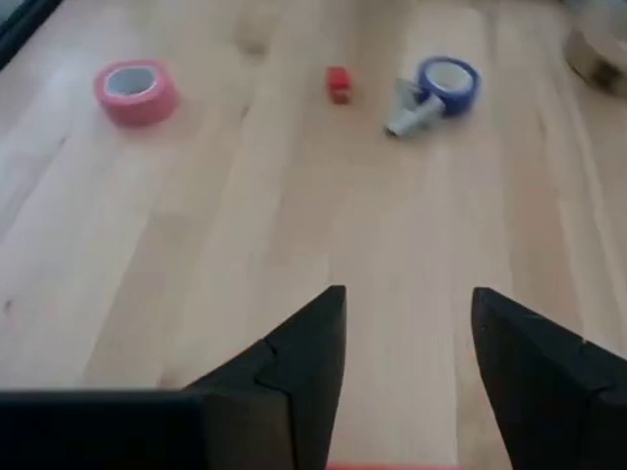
Q: what's the in-plane offset to the pink tape roll from the tool tip's line
(Unit: millimetres)
A: left: 222 / up: 43
Q: How far is the pink tape roll from me, looking through this camera, in millimetres? Leave out the unit.
A: 374
